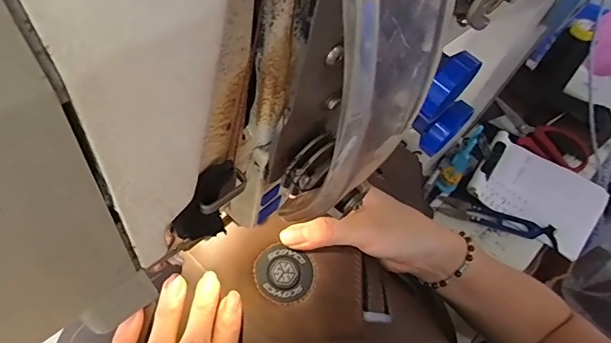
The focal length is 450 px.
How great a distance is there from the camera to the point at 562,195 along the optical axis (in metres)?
0.531

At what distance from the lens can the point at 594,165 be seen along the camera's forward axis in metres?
0.570

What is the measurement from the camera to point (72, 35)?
0.072 meters

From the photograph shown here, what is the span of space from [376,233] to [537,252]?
1.021 ft

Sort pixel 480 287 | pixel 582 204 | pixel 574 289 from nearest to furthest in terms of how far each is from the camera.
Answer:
pixel 480 287 → pixel 582 204 → pixel 574 289

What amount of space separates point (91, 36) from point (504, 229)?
524 mm

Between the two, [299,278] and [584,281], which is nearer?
[299,278]

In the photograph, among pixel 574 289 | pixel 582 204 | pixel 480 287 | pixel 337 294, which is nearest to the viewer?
pixel 337 294

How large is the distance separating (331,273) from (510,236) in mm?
309

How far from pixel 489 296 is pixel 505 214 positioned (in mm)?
181

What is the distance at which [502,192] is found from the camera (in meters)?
0.537

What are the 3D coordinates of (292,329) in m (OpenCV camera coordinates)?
(-0.008, 0.096, 0.273)

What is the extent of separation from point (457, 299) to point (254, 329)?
0.192 meters

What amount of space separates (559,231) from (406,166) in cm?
21.1

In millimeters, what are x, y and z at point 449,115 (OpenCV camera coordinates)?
(51, -20, 159)

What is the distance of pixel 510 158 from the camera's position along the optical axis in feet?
1.816

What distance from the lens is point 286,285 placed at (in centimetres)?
29.1

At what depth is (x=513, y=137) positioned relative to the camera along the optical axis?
0.583 meters

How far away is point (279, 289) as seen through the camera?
0.289 m

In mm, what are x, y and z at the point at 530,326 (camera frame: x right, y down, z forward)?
(196, 136, 393)

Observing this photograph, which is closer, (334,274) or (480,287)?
(334,274)

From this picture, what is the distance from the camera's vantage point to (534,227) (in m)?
0.511

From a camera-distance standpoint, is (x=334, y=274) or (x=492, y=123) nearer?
(x=334, y=274)
